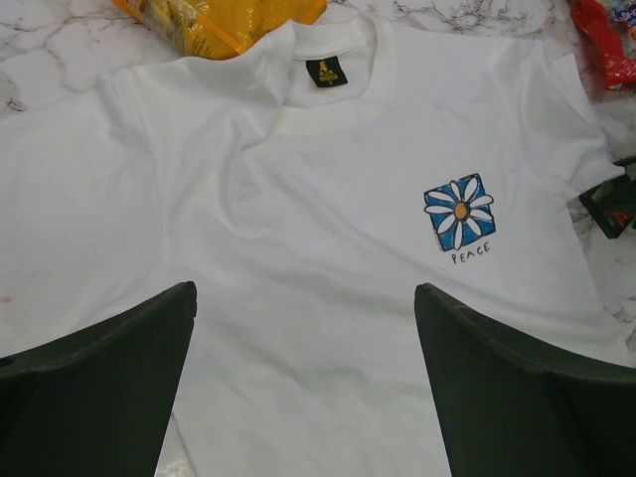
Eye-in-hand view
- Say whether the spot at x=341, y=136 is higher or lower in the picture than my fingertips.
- The spot at x=341, y=136 is higher in the picture.
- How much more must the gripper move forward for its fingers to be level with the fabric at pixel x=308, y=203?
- 187 mm more.
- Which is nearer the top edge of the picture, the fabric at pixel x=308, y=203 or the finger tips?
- The fabric at pixel x=308, y=203 is closer to the top edge than the finger tips.
